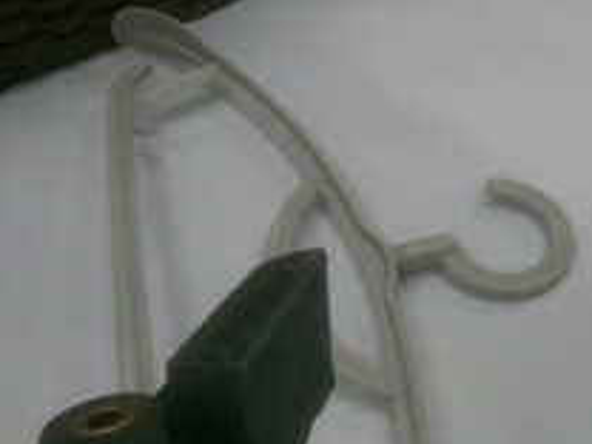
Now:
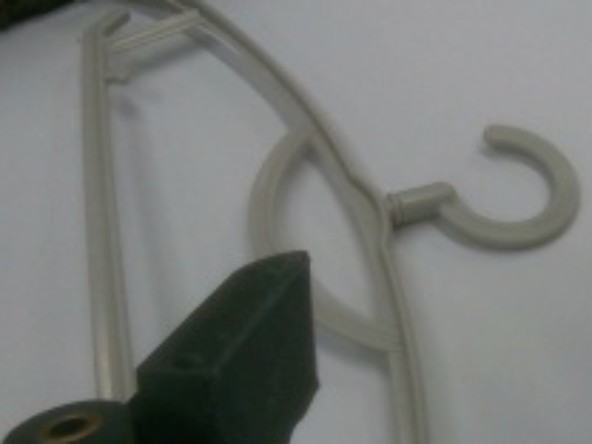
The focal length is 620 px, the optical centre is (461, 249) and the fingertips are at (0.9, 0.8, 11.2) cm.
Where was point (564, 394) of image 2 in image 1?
[560, 437]
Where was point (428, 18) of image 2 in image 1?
[433, 74]
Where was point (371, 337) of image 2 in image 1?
[378, 382]
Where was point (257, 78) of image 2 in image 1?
[272, 129]
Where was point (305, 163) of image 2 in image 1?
[317, 213]
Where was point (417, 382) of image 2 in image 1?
[420, 425]
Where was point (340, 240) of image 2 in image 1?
[349, 287]
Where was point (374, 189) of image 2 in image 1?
[381, 239]
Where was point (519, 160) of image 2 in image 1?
[518, 212]
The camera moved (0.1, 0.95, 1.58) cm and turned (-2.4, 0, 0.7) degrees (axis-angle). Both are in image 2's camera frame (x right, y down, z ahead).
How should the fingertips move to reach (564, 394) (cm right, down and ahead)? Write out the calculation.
In image 1: (560, 437)
Lens distortion: small, but the point shifts too little to triangulate reliably
Depth ~ 20.6 cm
Right of the camera = (x - centre x) * depth / focal length = (564 - 461) * 20.6 / 620 = 3.4 cm
Down from the camera = (y - centre y) * depth / focal length = (394 - 249) * 20.6 / 620 = 4.8 cm
Offset = (right, down, depth) - fingertips = (3.4, 4.8, 20.6) - (0.9, 0.8, 11.2) = (2.5, 4.0, 9.4) cm
Between the fingers? no
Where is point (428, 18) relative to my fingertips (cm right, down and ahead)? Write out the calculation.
In image 1: (433, 74)
Lens distortion: small
Without the rotation = (433, 74) rotated by (2.4, 0, -0.7) degrees = (430, 46)
Parallax in y = 46 - 18 = 28 px
Pixels from centre = 46 - 249 = -203 px
Depth = (focal length * move down - pixels from centre * move ahead) / parallax = (620 * 0.95 - (-203) * 1.58) / 28 = (589 - (-320.74)) / 28 = 909.74 / 28 = 32.5 cm
Right of the camera = (x - centre x) * depth / focal length = (428 - 461) * 32.5 / 620 = -1.7 cm
Down from the camera = (y - centre y) * depth / focal length = (18 - 249) * 32.5 / 620 = -12.1 cm
Offset = (right, down, depth) - fingertips = (-1.7, -12.1, 32.5) - (0.9, 0.8, 11.2) = (-2.6, -12.9, 21.3) cm
Between the fingers? no
